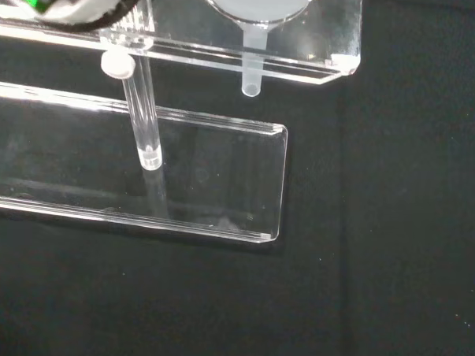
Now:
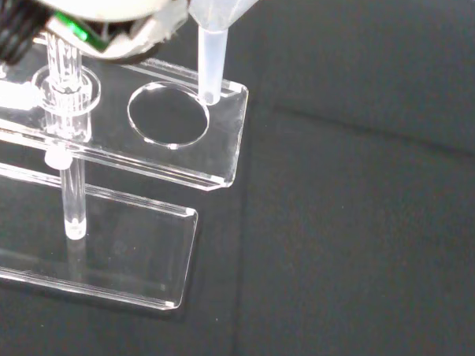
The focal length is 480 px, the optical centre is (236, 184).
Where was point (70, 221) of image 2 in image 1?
[144, 149]
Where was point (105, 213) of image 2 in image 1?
[182, 138]
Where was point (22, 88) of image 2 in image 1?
out of view
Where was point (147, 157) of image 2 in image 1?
[233, 44]
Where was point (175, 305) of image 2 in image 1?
[272, 238]
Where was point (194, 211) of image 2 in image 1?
[282, 127]
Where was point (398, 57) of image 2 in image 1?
out of view
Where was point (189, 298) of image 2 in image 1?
[286, 228]
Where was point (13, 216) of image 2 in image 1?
[82, 150]
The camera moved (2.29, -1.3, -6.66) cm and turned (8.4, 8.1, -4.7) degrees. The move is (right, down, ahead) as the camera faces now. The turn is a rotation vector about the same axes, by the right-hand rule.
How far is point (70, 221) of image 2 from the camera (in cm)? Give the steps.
Same point in image 1: (144, 149)
Lens distortion: small
With the camera's turn undone = (144, 149) rotated by (-8.4, -8.1, 4.7) degrees = (72, 209)
Shift in y = 209 − 221 = -12 px
Pixels from centre = 209 − 184 = 25 px
Depth = (focal length × move down − pixels from centre × move ahead) / shift = (480 × (-1.3) − 25 × (-6.66)) / (-12) = (-624 − (-166.5)) / (-12) = -457.5 / (-12) = 38.1 cm
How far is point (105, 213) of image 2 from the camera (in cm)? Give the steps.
Same point in image 1: (182, 138)
Lens distortion: small
With the camera's turn undone = (182, 138) rotated by (-8.4, -8.1, 4.7) degrees = (113, 201)
Shift in y = 201 − 213 = -12 px
Pixels from centre = 201 − 184 = 17 px
Depth = (focal length × move down − pixels from centre × move ahead) / shift = (480 × (-1.3) − 17 × (-6.66)) / (-12) = (-624 − (-113.22)) / (-12) = -510.78 / (-12) = 42.6 cm
